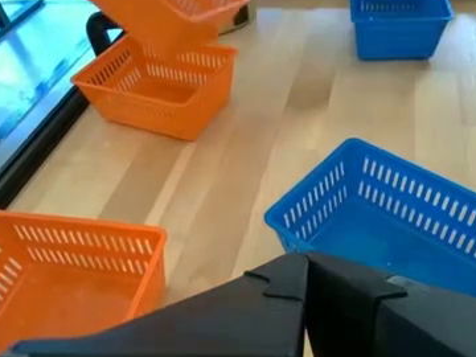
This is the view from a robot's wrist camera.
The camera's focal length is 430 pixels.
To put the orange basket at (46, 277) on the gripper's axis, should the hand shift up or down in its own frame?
It's down in the gripper's frame.
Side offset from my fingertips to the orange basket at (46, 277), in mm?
It comes to 194 mm left.
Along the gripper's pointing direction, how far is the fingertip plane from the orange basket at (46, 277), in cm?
Roughly 21.8 cm.
